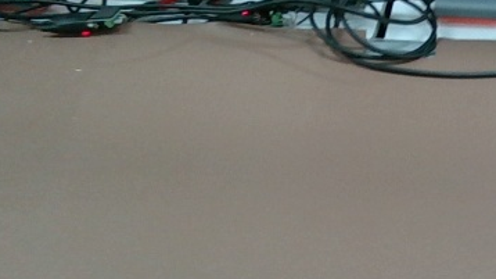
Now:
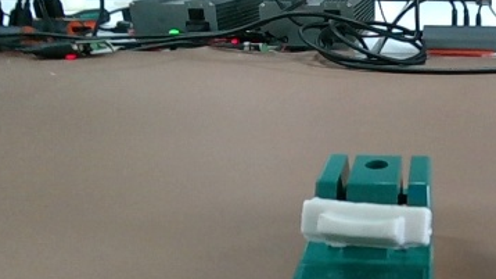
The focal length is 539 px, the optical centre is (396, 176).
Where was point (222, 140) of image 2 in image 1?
[249, 210]
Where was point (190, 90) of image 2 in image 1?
[211, 110]
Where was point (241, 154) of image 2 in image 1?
[268, 236]
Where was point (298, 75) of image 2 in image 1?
[310, 78]
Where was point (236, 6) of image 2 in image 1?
out of view
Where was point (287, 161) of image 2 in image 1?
[307, 249]
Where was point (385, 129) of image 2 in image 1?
[391, 192]
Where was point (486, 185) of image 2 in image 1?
out of view
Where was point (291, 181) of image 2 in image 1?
out of view
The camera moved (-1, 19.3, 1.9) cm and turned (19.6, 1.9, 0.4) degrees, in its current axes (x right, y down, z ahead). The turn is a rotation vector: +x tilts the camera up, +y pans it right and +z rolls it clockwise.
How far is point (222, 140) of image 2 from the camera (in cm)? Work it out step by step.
Match in image 1: (249, 210)
Lens distortion: small
Without the rotation = (249, 210) rotated by (-19.6, -1.9, -0.4) degrees = (217, 410)
Parallax in y = 410 - 140 = 270 px
Pixels from centre = 410 - 176 = 234 px
Depth = (focal length * move down - pixels from centre * move ahead) / parallax = (539 * 19.3 - 234 * 1.9) / 270 = (10402.7 - 444.6) / 270 = 9958.1 / 270 = 36.9 cm
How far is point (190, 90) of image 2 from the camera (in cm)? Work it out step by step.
Match in image 1: (211, 110)
Lens distortion: small
Without the rotation = (211, 110) rotated by (-19.6, -1.9, -0.4) degrees = (187, 298)
Parallax in y = 298 - 90 = 208 px
Pixels from centre = 298 - 176 = 122 px
Depth = (focal length * move down - pixels from centre * move ahead) / parallax = (539 * 19.3 - 122 * 1.9) / 208 = (10402.7 - 231.8) / 208 = 10170.9 / 208 = 48.9 cm
